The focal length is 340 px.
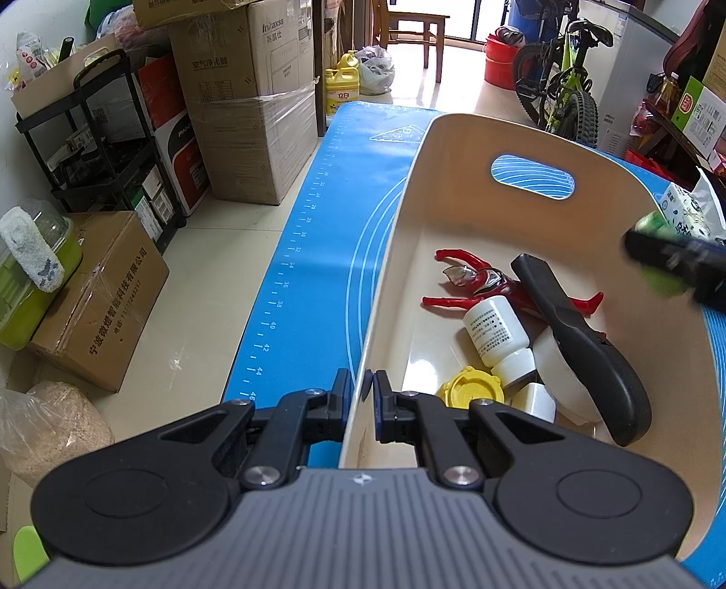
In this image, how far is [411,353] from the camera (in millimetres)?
246

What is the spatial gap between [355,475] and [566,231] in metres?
0.31

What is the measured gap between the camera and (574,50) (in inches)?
25.27

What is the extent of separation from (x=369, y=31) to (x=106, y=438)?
222.6 cm

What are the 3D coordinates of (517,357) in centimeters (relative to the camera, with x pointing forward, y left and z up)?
(21.0, -10.2, -4.1)

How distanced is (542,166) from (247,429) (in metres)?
0.48

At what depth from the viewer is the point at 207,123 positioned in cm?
78.3

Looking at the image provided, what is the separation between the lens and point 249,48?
590 millimetres

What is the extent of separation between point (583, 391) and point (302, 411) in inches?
7.04

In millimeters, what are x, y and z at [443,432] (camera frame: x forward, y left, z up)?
(77, -19, -33)

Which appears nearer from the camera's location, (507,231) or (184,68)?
(507,231)

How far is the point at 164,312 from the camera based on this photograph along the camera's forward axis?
0.79 meters

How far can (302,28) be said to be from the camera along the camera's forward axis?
76.3cm

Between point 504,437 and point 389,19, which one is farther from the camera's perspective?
point 389,19

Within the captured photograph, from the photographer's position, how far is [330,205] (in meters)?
0.34

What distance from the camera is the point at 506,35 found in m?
1.44

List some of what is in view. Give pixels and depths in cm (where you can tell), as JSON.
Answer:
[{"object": "black rack", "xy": [91, 149]}, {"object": "bicycle", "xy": [563, 90]}, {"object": "green container", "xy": [32, 276]}, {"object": "yellow lid", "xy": [470, 387], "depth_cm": 21.0}, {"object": "cream bin", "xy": [454, 149], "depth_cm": 25.6}, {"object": "green tin", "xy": [654, 222]}]

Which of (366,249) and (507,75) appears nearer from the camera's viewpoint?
(366,249)
